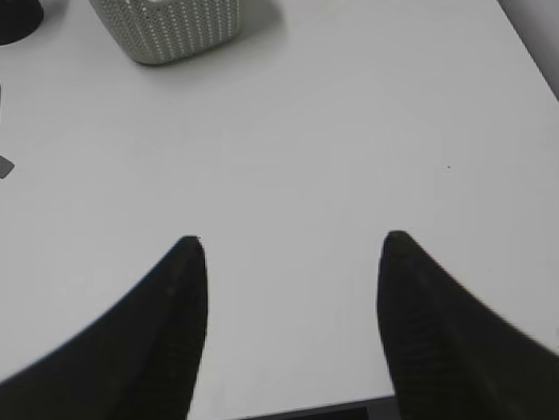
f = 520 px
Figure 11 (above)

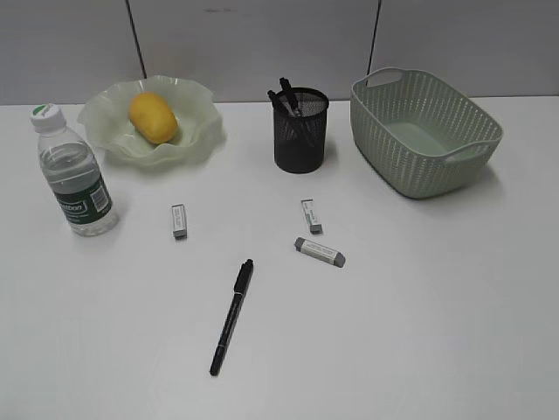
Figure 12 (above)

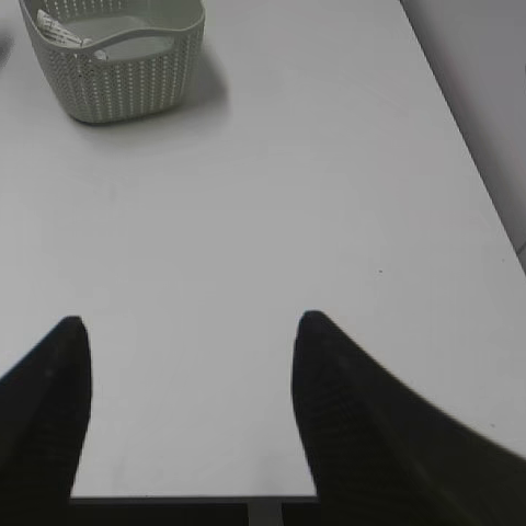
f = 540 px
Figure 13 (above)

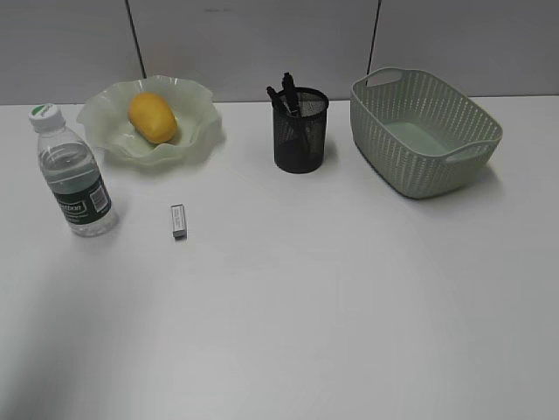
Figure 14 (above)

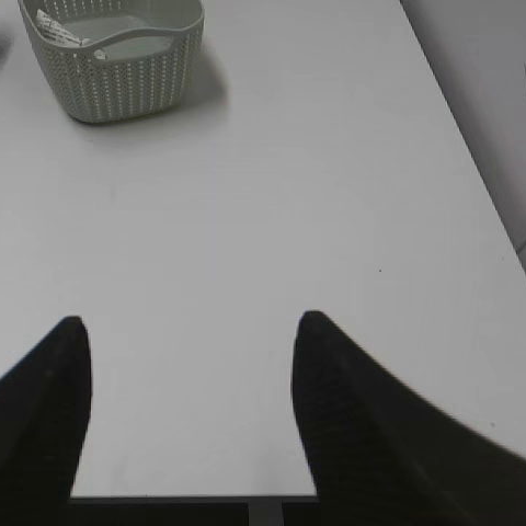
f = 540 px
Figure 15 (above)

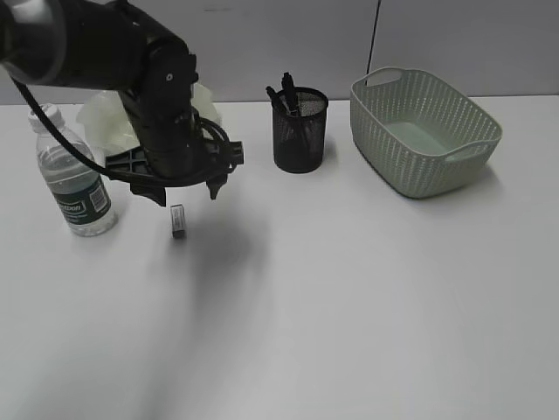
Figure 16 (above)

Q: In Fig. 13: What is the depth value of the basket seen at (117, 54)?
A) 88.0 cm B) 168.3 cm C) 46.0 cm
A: C
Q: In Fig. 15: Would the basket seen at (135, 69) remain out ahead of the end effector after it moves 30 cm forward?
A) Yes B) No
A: A
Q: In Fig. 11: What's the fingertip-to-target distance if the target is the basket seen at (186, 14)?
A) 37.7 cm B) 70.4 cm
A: A
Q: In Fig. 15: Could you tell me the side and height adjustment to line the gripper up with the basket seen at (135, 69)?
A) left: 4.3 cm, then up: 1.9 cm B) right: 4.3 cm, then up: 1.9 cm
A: A
